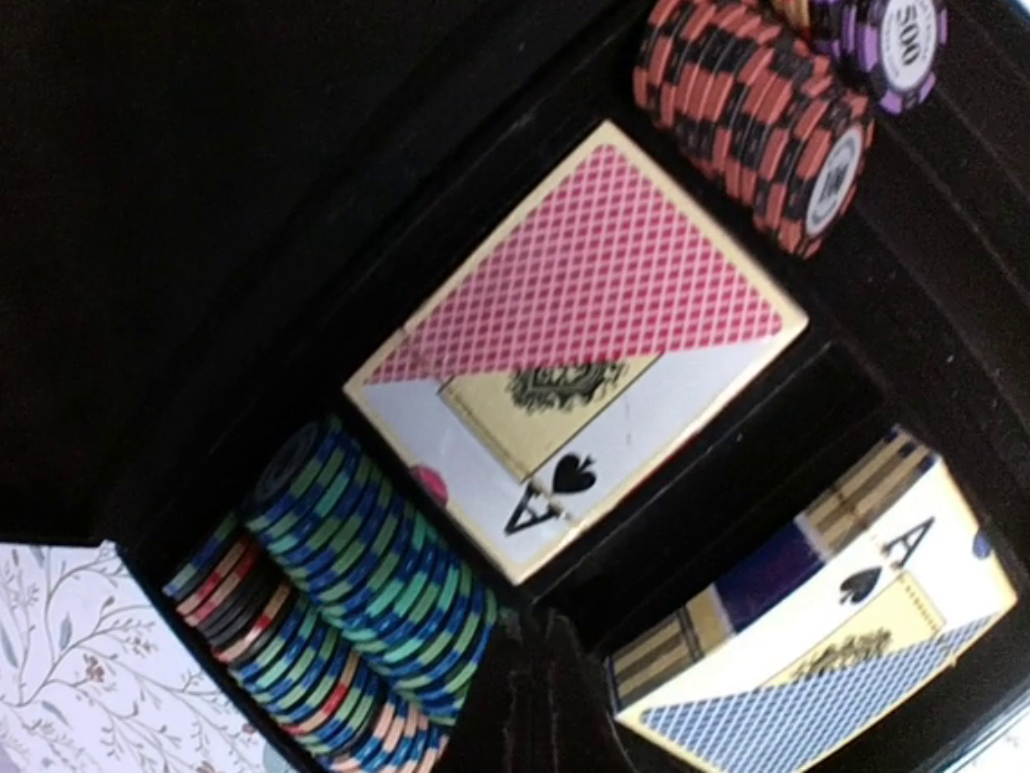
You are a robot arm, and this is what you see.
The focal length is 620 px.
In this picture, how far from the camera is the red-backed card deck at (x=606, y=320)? It's about 5.2 in away.
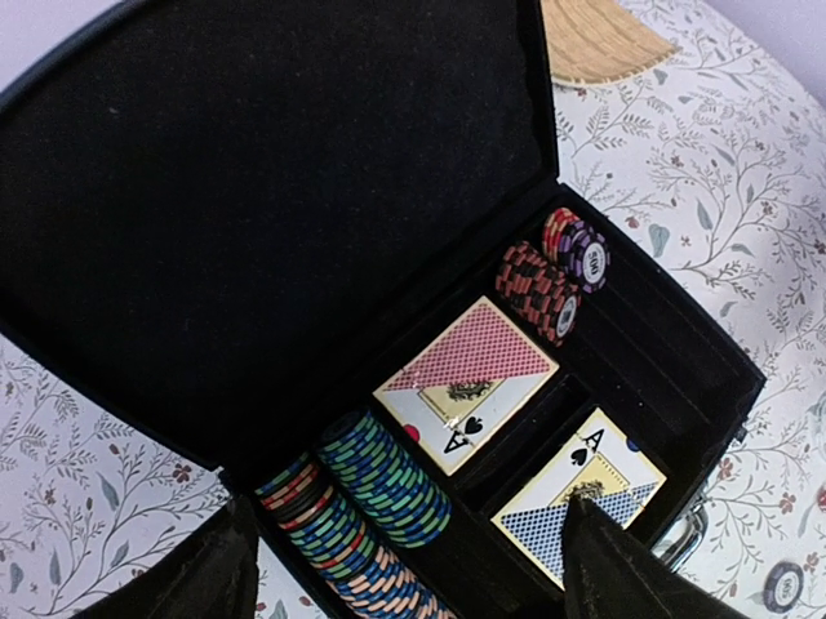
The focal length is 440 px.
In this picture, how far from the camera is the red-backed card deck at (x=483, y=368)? It's about 9.8 in away.
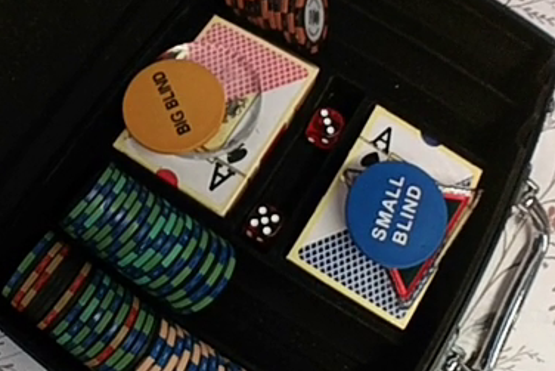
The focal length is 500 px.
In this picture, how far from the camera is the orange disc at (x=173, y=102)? It's about 9.1 in away.
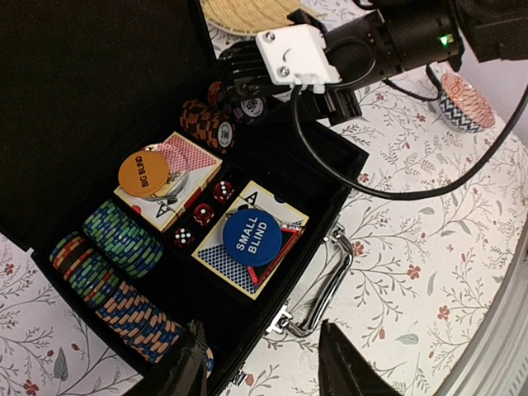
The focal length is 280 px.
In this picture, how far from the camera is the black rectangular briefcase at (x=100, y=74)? It's about 8.3 in away.
